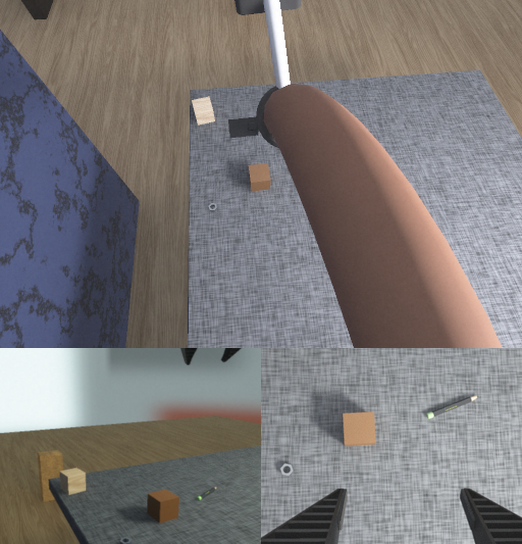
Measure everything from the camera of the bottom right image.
- How far do you reckon the nut at 283,468 is from the spot at pixel 302,500?
- Approx. 55 mm.
- For this image, determine the depth of the spot at pixel 267,444.
- Approx. 433 mm.
- At what distance from the camera does the nut at 283,468 appear?
- Approx. 426 mm.
- At what distance from the camera does the pencil at 450,406 appear?
- Approx. 455 mm.
- camera to the spot at pixel 514,505 distance pls
- Approx. 466 mm.
- I'm checking: the cube at 359,428 further than 850 mm from the camera? Yes or no?
- No.
- Estimate depth: the spot at pixel 340,542.
- Approx. 436 mm.
- How far is the spot at pixel 390,512 from me, looking through this camera?
- Approx. 446 mm.
